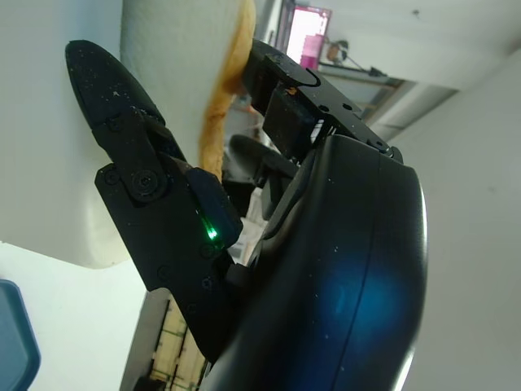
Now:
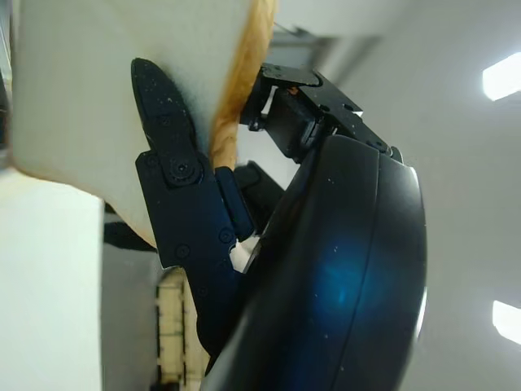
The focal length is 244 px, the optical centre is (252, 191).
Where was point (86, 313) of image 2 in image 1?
[134, 306]
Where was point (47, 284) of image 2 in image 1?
[116, 276]
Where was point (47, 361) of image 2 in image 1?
[96, 346]
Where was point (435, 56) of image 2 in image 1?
[517, 123]
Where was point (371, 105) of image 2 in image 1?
[434, 157]
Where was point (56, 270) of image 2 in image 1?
[125, 264]
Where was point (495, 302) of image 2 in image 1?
out of view
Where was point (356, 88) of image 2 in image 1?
[420, 135]
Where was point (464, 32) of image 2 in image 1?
out of view
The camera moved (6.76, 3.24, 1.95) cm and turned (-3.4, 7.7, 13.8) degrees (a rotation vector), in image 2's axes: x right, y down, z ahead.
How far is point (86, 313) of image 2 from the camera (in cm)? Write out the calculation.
Same point in image 1: (134, 306)
Lens distortion: small
With the camera's turn undone = (134, 306) rotated by (3.4, -7.7, -13.8) degrees = (127, 326)
Parallax in x = 127 - 86 = 41 px
Pixels from centre = 127 - 252 = -125 px
Depth = (focal length * move right - pixels from centre * move ahead) / parallax = (244 * 6.76 - (-125) * 1.95) / 41 = (1649.44 - (-243.75)) / 41 = 1893.19 / 41 = 46.2 cm
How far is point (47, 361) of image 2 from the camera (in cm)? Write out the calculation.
Same point in image 1: (96, 346)
Lens distortion: too large to triangulate
Depth by eye ~ 35.1 cm
